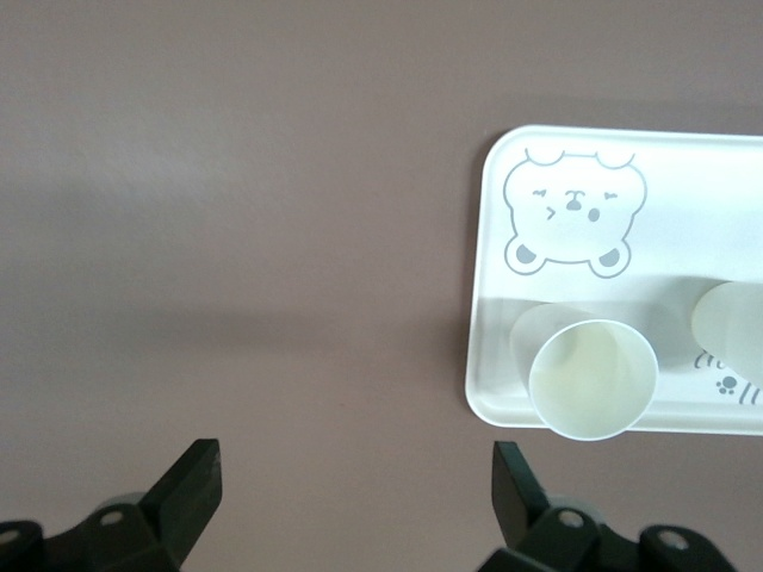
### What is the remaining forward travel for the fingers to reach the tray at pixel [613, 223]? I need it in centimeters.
17.8 cm.

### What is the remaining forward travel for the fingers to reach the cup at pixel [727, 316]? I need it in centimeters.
14.5 cm.

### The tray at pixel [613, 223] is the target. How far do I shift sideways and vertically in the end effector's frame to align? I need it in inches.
Right 6.9 in, then up 3.8 in.

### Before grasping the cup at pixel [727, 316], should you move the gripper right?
Yes.

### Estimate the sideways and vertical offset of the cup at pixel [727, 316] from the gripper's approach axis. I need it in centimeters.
Right 23.9 cm, then up 3.3 cm.

